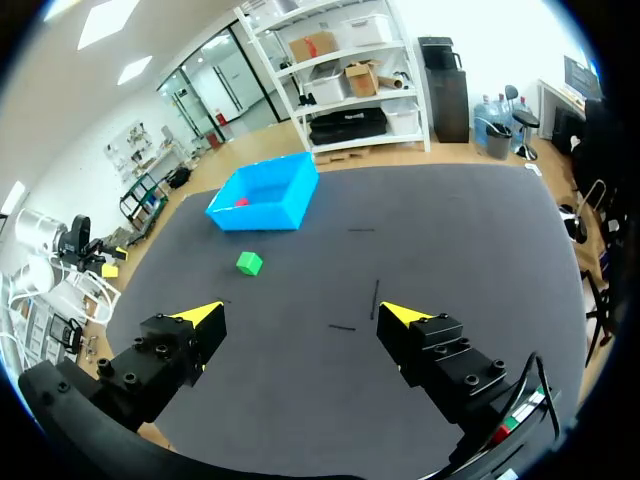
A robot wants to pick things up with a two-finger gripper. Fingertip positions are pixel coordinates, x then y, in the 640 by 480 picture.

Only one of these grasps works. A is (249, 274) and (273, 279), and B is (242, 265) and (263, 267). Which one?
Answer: B

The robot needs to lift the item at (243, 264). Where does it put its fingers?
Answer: [[237, 277], [266, 253]]

